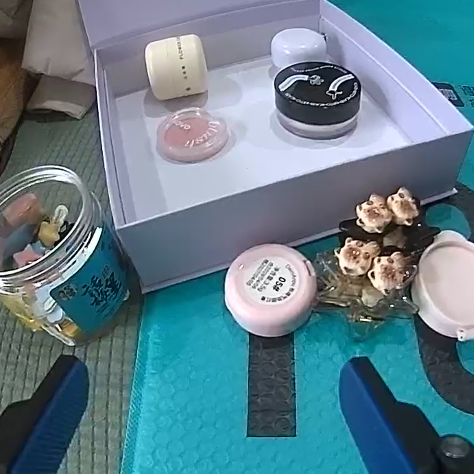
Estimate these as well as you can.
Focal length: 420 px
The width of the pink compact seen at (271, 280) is 2 inches.
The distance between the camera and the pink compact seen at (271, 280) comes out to 8 inches.
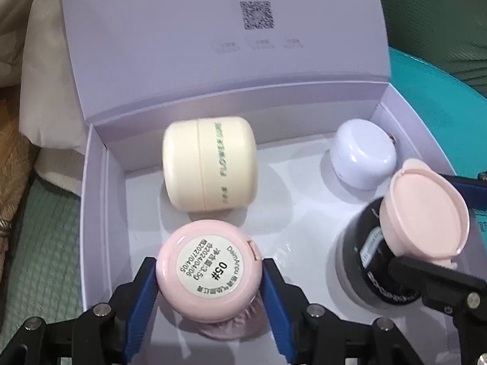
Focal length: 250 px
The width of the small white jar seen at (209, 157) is 2 inches.
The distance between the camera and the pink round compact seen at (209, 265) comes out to 4 inches.
